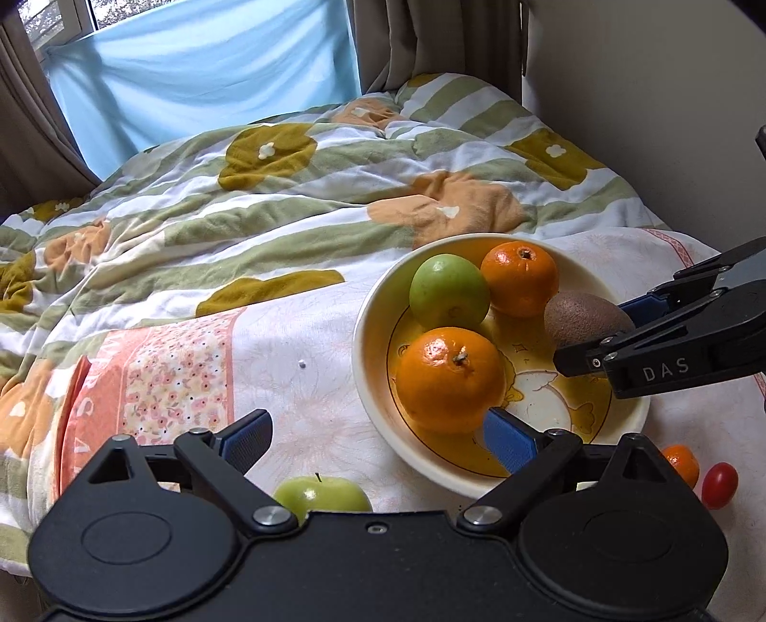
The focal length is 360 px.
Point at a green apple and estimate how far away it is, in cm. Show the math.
Location: (448, 290)
Endpoints: (409, 292), (489, 291)
Apparent size = √((489 − 409)² + (292 − 291)²) = 80 px
True size ≈ 5.3 cm
Depth = focal length × true size / apparent size = 360 × 5.3 / 80 = 23.9 cm
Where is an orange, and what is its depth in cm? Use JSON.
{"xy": [450, 376], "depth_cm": 17.6}
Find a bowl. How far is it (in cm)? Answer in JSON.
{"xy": [549, 400], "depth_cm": 21.3}
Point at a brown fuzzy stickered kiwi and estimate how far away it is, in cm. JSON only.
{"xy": [575, 316], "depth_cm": 18.4}
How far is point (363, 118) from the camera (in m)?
0.863
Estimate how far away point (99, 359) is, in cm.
28.3
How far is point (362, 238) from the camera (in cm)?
57.4
